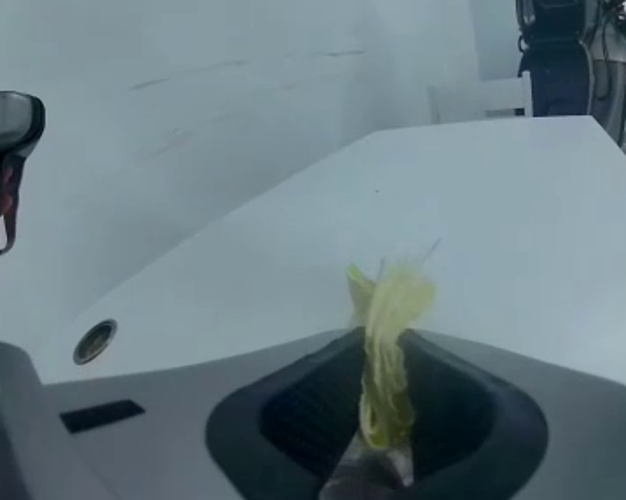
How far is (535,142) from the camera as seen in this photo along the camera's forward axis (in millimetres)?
304

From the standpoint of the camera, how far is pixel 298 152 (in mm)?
862

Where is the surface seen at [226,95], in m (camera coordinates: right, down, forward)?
(-0.259, -0.408, 0.661)

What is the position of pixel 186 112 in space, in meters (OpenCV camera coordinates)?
(-0.335, -0.324, 0.608)

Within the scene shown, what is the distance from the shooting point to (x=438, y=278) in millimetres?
183

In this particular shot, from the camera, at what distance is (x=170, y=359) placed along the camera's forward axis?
0.221 meters

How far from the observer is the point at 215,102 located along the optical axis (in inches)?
25.53

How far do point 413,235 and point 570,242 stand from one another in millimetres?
142

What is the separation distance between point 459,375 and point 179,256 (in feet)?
1.315

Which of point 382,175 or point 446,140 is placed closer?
point 382,175

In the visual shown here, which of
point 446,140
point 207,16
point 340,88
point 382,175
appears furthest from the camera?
point 340,88

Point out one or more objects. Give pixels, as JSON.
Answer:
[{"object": "yellow cloth", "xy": [385, 334]}]

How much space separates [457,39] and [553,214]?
242.1 cm

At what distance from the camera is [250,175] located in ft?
2.517

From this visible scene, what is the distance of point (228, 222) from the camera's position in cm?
44.1

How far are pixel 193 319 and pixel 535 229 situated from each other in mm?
322

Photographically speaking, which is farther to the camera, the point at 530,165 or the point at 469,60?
the point at 469,60

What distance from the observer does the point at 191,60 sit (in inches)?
22.60
